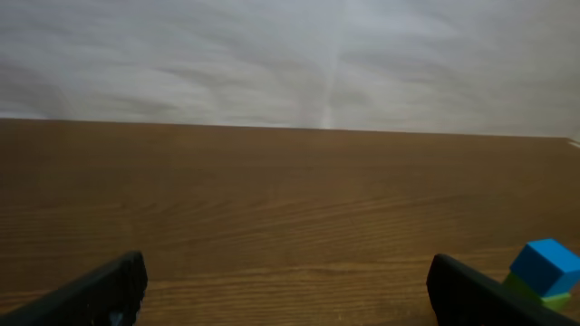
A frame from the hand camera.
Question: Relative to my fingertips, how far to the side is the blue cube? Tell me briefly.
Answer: Laterally, the blue cube lies away from the gripper tips by 188 mm right.

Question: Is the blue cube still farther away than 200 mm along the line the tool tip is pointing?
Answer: No

